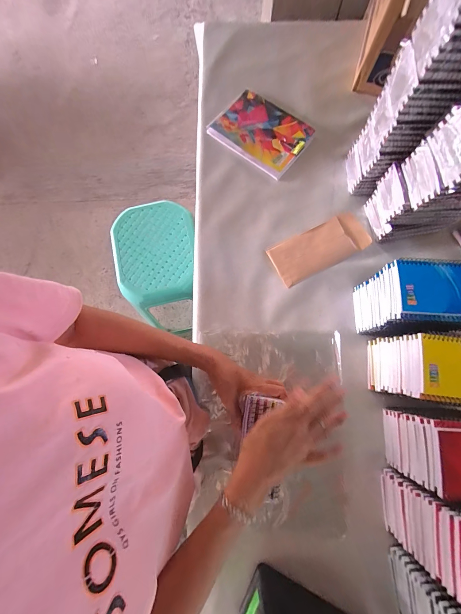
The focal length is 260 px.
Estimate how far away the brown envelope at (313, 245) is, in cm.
53.3
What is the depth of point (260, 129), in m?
0.574
